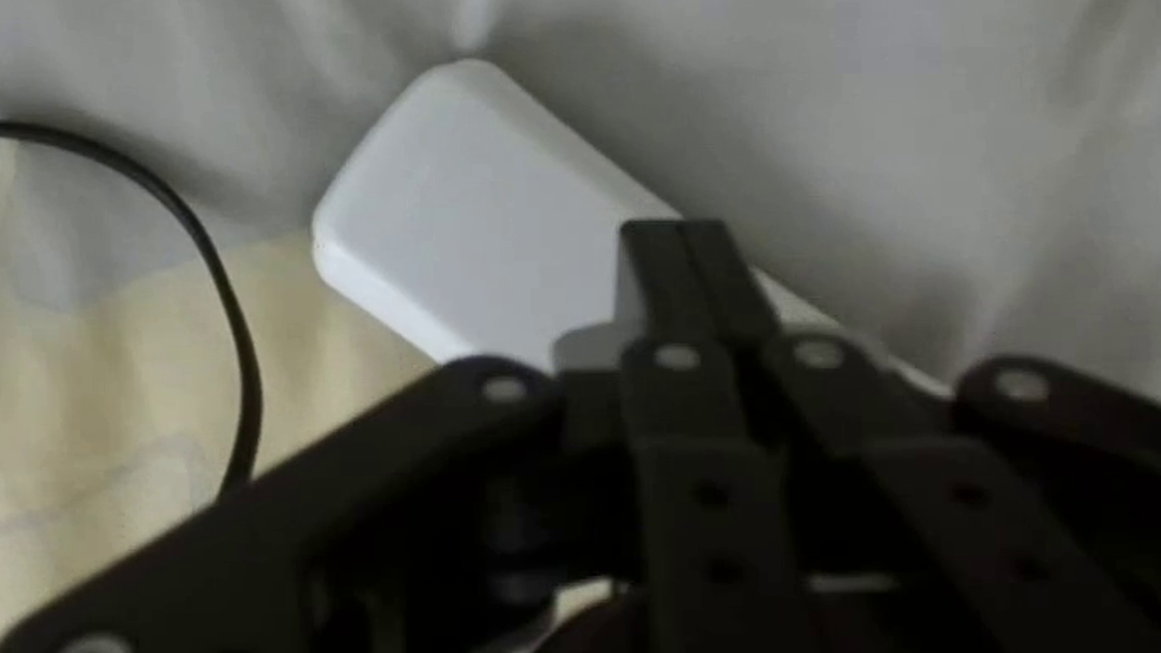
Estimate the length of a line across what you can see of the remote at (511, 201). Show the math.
True size ≈ 4.5 cm
Opposite edges: (412, 342), (565, 125)
Size in the image = √((565 − 412)² + (342 − 125)²) = 266 px
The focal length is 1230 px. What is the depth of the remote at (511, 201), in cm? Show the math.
Depth = focal length × true size ÷ size in the image = 1230 × 4.5 ÷ 266 = 20.8 cm
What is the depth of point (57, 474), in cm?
23.2
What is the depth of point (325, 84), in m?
0.218
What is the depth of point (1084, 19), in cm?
21.7
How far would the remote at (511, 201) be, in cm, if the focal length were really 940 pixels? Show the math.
Depth = focal length × true size ÷ size in the image = 940 × 4.5 ÷ 266 = 15.9 cm
